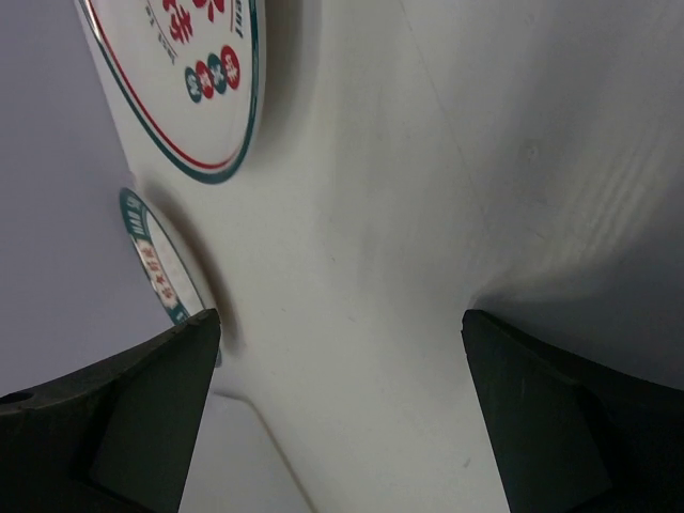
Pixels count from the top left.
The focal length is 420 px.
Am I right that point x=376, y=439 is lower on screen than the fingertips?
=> Yes.
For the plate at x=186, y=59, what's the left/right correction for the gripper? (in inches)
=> 3.4 in left, approximately.
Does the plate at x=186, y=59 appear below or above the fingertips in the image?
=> The plate at x=186, y=59 appears above the fingertips in the image.
